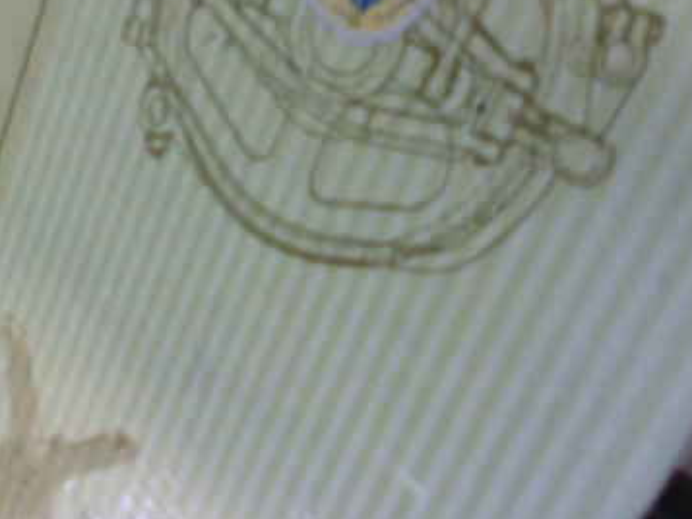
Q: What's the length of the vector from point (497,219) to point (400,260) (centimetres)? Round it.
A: ~1 cm
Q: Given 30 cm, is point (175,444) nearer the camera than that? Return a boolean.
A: True
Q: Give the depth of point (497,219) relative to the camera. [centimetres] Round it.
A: That's 11 cm.
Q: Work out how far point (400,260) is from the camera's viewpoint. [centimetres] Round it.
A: Estimated at 12 cm.
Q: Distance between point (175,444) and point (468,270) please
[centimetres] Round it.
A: Approximately 4 cm.
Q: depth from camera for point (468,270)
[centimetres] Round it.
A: It's about 11 cm away.
